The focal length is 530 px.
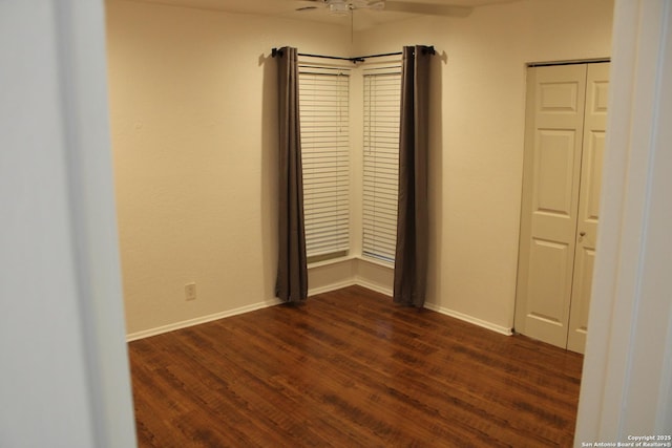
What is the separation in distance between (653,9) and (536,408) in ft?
9.30

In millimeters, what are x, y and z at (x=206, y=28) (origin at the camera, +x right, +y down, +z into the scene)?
(-1054, -1587, 4273)

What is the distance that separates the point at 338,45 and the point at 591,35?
2.39 m

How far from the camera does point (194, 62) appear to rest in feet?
14.0

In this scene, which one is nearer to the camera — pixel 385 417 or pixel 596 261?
pixel 596 261

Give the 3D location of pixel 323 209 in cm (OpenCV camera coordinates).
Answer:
(-12, -15, 531)

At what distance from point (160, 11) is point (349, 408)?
3207 millimetres

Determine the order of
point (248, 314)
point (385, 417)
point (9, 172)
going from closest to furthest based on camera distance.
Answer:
1. point (9, 172)
2. point (385, 417)
3. point (248, 314)

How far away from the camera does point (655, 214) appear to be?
3.08 feet

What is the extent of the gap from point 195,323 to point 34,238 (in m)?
4.32

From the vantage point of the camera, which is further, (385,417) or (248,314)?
(248,314)

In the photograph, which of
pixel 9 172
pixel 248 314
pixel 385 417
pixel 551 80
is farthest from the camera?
pixel 248 314

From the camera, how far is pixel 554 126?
12.8 ft

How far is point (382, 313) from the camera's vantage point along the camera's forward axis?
15.8 feet

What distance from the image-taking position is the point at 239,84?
4.54m

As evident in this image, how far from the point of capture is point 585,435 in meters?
1.08

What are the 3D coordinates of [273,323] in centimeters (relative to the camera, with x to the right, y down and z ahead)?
(-54, 87, 457)

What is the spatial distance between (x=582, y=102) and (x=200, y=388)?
10.8 feet

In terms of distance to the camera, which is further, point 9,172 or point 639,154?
point 639,154

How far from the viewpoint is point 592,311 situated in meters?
1.03

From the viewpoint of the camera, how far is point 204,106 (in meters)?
4.36

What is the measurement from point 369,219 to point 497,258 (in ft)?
5.13

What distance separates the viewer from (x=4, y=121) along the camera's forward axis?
39 centimetres
